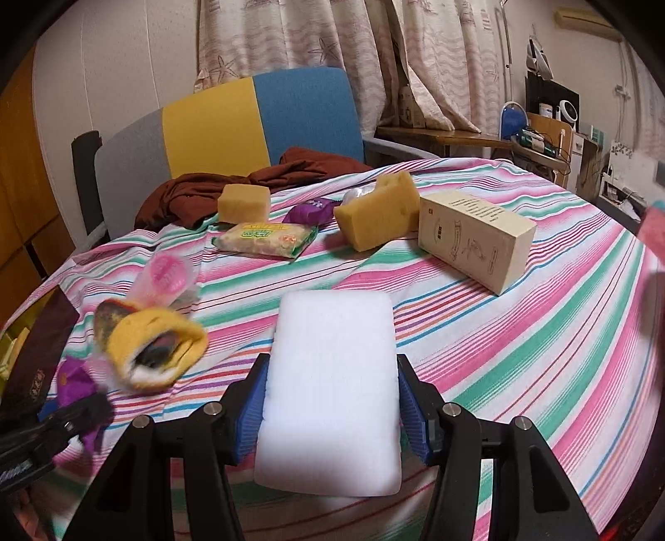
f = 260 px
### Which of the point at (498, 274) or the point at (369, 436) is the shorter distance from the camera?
The point at (369, 436).

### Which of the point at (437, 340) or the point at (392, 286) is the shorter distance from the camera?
The point at (437, 340).

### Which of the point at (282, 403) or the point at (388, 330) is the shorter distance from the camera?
The point at (282, 403).

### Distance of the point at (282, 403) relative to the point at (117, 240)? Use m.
Approx. 0.458 m.

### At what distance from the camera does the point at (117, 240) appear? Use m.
Approx. 0.334 m.

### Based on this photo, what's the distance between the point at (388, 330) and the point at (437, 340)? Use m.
Approx. 0.053 m.

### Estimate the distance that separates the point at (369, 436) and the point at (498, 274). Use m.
Approx. 0.149 m.

